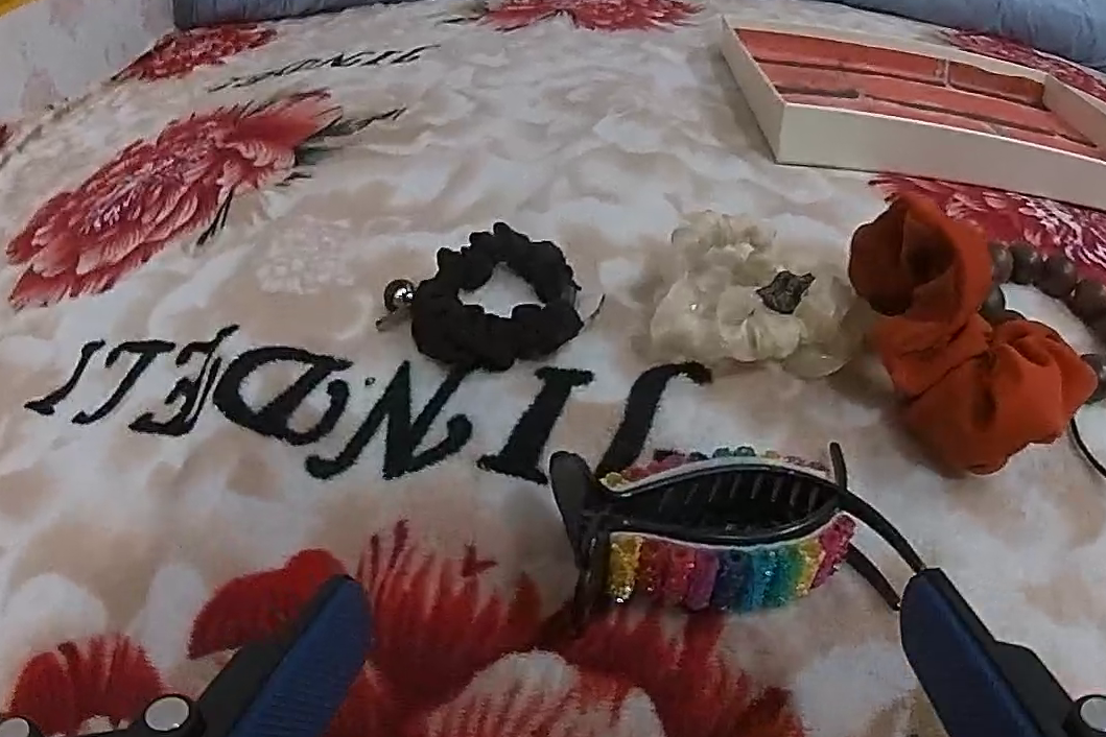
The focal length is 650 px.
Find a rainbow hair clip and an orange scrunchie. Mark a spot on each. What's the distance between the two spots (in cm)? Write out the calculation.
Rainbow hair clip: pixel (746, 527), depth ≈ 14.1 cm
Orange scrunchie: pixel (984, 390), depth ≈ 15.4 cm
Gap across the image ≈ 7.5 cm
Depth gap = 15.4 − 14.1 = 1.3 cm
Total distance = √(gap across the image² + depth gap²) = √(7.5² + 1.3²) = 7.6 cm
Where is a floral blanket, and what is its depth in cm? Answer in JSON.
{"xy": [108, 405], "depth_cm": 18.6}
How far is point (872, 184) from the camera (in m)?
0.310
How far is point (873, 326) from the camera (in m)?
0.184
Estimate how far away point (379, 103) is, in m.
0.392
